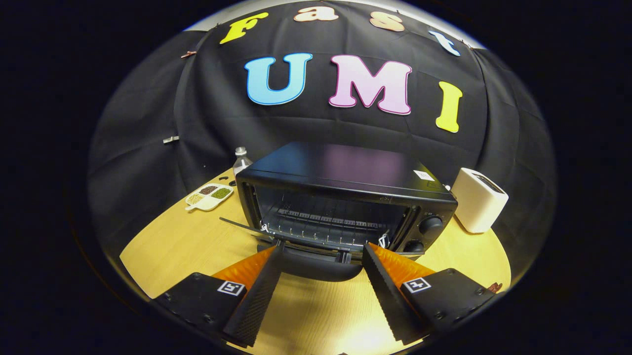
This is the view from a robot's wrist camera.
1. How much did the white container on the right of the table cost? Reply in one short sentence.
I can't tell its price from this photo.
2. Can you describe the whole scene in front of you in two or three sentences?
My gripper's two jaws reach towards a toaster oven that stands open on a light wooden table. A white container is to the right of the oven, and a clear bottle and a white tray with compartments are to the left. Behind the table hangs a dark cloth with large colourful letters spelling 'Fast UMI'.
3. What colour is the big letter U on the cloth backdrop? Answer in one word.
Blue
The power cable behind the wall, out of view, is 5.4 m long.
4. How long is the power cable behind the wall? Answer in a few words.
5.4 m long
5. If you measured from the camera, would pixel (252,81) or the black toaster oven at (340,172) be closer?
the black toaster oven at (340,172)
6. What's the depth to pixel (417,120)?
~57.5 centimeters
7. How do pixel (294,150) and pixel (427,161) compare, which is closer to the camera?
pixel (294,150)
